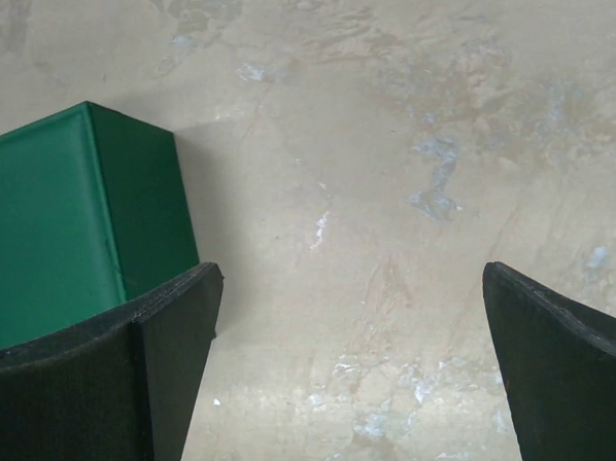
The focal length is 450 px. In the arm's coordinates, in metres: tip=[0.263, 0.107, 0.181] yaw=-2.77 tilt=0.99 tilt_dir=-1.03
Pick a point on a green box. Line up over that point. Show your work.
Green box: at (50, 227)
Spot straight below the gripper: (414, 264)
Offset right in the picture ≈ -0.217 m
Offset up in the picture ≈ 0.022 m
Picture right, in the arm's axes = (cos(yaw), sin(yaw)) = (cos(-2.77), sin(-2.77)) = (-0.932, -0.363)
Picture up, in the arm's axes = (-sin(yaw), cos(yaw)) = (0.363, -0.932)
Move = offset right × picture right + offset up × picture up = -0.217 × (-0.932, -0.363) + 0.022 × (0.363, -0.932) = (0.210, 0.058) m
Target = tip + move = (0.263, 0.107) + (0.210, 0.058) = (0.473, 0.165) m
Distance to move = √(0.210² + 0.058²) = 0.218 m
Lined up before the move (within 0.02 m)? 0.218 ≥ 0.02, so no
